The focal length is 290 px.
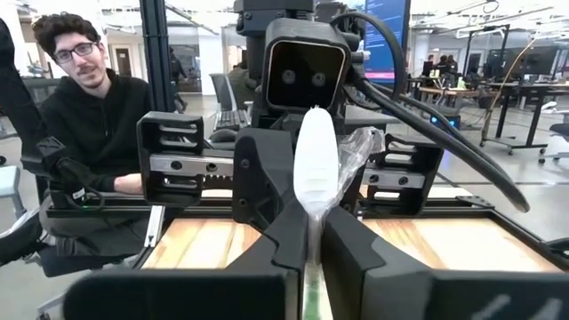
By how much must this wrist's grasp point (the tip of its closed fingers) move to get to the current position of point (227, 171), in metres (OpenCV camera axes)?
(-0.046, -0.012, 0.068)

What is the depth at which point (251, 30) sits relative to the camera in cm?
21.8

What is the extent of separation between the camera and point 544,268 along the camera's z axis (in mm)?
507

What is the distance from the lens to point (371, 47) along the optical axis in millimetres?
991

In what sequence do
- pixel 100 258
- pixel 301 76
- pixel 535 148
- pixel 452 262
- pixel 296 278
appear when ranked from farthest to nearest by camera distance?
pixel 535 148
pixel 100 258
pixel 452 262
pixel 301 76
pixel 296 278

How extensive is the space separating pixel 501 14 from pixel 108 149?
5.84 meters

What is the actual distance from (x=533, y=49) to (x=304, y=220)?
554.9 cm

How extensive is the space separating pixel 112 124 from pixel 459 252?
45.47 inches

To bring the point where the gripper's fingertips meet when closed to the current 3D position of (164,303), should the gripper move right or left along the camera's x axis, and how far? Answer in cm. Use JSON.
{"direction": "left", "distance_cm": 2.5}

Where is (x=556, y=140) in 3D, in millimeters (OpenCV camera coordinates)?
(4038, -315, 4254)

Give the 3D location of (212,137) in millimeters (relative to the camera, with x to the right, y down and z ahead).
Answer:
(-265, -87, 1049)

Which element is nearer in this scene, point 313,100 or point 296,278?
point 296,278

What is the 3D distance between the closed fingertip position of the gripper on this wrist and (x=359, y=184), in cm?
6.9

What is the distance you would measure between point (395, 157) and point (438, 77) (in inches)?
215.91

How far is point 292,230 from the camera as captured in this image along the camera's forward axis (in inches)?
3.04

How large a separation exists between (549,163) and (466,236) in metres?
4.58

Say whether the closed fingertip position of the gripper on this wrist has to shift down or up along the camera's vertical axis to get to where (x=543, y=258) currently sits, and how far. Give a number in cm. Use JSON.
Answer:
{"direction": "down", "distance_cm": 16.3}

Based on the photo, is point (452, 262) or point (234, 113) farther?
point (234, 113)

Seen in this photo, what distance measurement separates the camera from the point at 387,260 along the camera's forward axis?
6.2cm

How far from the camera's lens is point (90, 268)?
107.6 centimetres

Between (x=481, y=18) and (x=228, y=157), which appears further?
(x=481, y=18)

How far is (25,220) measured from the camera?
1.01 m

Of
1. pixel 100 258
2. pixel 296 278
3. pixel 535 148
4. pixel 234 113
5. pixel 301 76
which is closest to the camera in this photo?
pixel 296 278

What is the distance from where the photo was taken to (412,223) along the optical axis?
0.65m

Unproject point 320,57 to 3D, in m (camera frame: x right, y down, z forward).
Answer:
(0.021, -0.060, 0.166)

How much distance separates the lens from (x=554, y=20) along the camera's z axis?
4326 millimetres

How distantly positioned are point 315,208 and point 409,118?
91 mm
